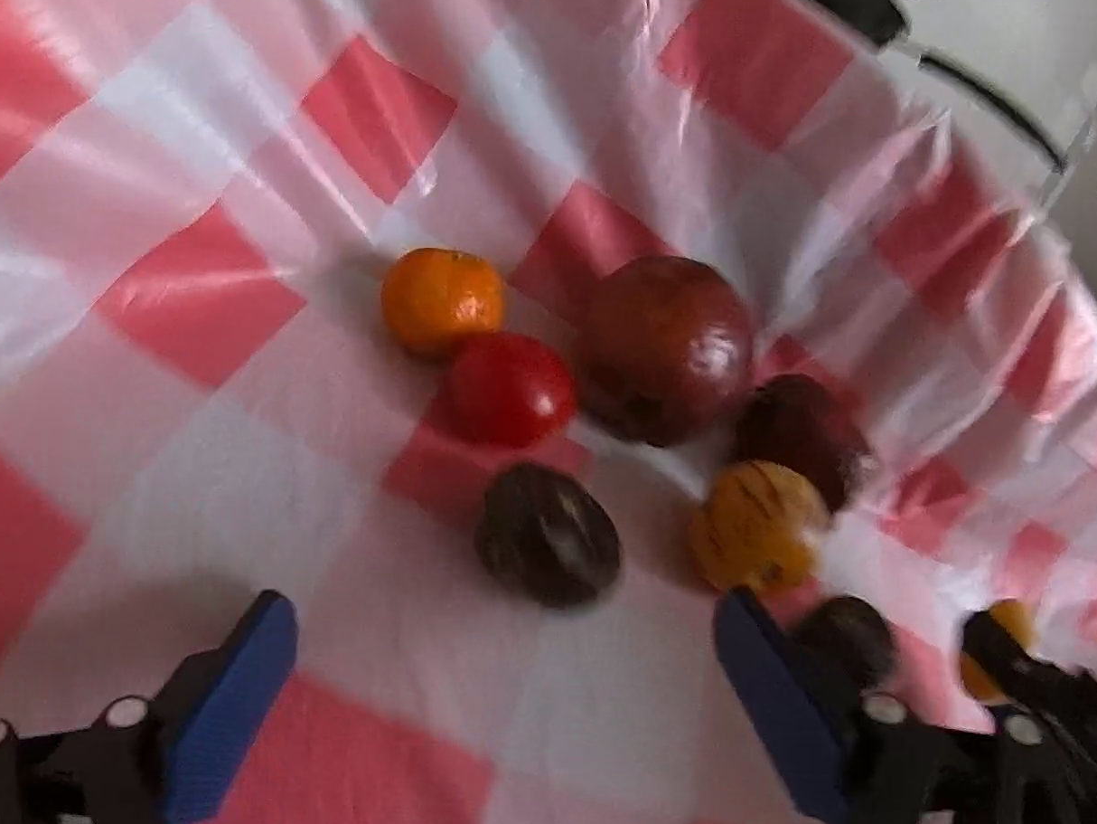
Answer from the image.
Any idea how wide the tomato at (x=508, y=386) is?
3.9 cm
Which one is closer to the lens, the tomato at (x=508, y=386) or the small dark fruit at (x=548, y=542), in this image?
the small dark fruit
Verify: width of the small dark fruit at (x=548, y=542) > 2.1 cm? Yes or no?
yes
